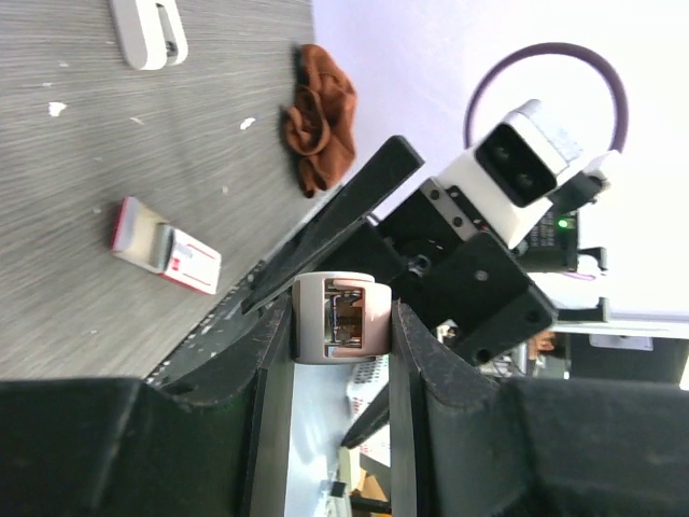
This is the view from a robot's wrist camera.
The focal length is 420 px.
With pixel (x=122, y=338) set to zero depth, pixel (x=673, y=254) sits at 0.433m.
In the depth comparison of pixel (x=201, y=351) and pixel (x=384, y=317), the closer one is pixel (x=384, y=317).
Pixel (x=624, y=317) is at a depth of 0.801m.
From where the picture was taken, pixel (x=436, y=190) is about 0.233m away.
